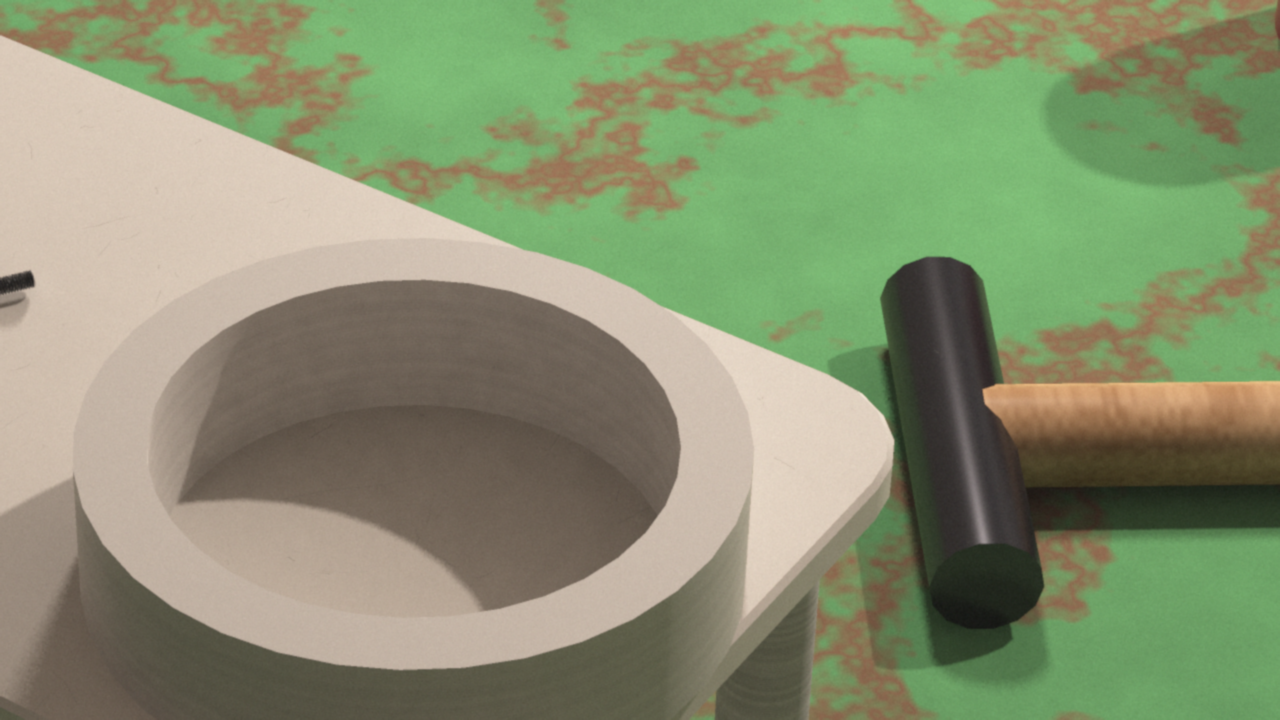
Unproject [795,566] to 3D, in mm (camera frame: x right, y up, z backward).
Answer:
(23, -30, -627)

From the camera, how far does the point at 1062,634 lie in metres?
0.998

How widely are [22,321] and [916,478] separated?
386 mm

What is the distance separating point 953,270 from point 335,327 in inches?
17.38

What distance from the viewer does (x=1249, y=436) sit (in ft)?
3.367

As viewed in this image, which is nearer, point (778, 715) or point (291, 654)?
point (291, 654)

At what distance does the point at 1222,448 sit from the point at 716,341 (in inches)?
14.98

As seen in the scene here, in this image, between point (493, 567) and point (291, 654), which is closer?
point (291, 654)

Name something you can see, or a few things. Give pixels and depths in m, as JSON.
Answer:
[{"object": "hammer", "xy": [1037, 440], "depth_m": 1.023}]

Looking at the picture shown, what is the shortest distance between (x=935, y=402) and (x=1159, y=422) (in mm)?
54

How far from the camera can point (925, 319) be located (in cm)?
105.0

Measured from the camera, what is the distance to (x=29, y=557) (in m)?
0.623

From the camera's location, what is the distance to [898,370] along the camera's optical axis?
1.047m

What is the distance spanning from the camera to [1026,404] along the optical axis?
102.5 centimetres

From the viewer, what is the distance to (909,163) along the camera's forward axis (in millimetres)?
1146

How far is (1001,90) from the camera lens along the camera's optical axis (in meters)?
1.174

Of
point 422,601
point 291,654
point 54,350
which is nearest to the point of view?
point 291,654

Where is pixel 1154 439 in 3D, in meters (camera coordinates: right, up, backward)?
(0.123, -0.019, -1.025)
